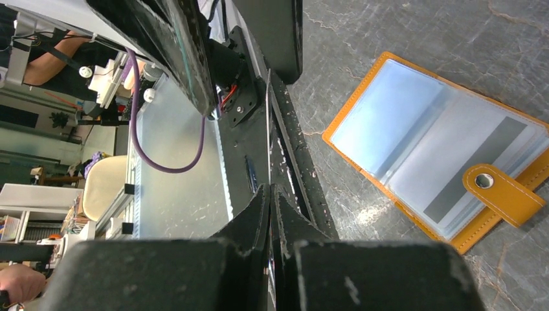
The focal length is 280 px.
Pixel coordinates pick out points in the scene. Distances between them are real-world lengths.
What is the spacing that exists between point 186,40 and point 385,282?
4.09 inches

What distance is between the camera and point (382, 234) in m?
0.24

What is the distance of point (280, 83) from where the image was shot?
39.5cm

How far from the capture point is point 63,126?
4.76 m

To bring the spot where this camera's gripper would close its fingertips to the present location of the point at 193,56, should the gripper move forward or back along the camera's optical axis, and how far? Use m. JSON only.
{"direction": "back", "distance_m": 0.042}

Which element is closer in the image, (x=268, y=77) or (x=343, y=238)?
(x=343, y=238)

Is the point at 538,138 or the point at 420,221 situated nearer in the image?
the point at 538,138

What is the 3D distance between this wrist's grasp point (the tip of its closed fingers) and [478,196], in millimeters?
133

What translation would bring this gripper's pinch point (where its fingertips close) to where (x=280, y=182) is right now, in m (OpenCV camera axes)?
(0.010, 0.015, 0.196)

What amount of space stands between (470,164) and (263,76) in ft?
1.00

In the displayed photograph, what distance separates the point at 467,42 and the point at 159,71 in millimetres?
750

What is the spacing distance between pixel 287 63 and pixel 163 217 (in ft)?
1.67

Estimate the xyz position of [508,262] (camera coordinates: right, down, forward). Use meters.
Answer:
(0.151, 0.068, 0.177)

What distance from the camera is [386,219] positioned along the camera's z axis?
0.24m

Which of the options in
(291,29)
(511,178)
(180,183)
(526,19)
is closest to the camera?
(291,29)

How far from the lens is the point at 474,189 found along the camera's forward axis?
0.18 m

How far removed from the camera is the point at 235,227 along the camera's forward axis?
0.09 metres

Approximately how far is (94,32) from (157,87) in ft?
1.49

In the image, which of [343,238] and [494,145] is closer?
[494,145]

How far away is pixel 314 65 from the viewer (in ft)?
1.14

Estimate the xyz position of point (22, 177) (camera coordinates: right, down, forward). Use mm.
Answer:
(-3745, 307, 4135)

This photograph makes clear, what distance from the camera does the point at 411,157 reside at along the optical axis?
8.89 inches

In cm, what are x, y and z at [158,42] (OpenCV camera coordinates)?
(-5.1, -5.0, 12.3)

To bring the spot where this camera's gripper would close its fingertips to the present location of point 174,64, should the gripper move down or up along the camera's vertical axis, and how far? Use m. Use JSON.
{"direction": "up", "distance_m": 0.057}

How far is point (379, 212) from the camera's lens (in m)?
0.25

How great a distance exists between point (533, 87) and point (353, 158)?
13.4cm

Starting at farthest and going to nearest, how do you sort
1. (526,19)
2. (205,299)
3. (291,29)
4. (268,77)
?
(268,77) > (526,19) > (291,29) > (205,299)
